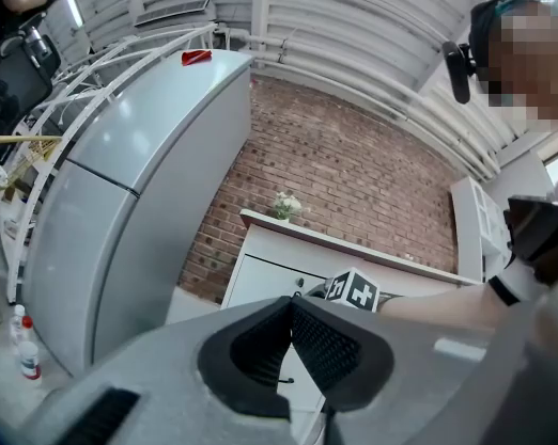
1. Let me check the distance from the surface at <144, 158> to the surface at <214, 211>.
62.3 centimetres
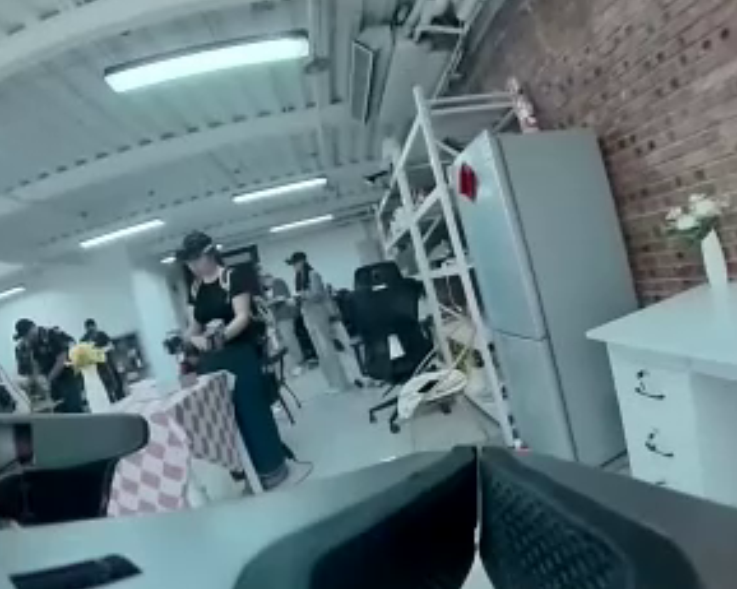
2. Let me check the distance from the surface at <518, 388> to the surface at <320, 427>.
202.1 centimetres
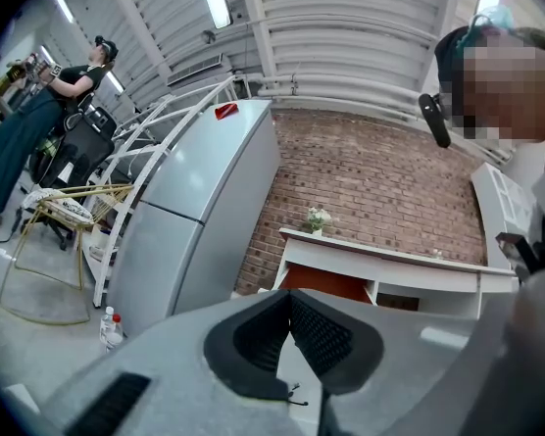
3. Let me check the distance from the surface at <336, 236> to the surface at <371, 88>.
173.5 centimetres
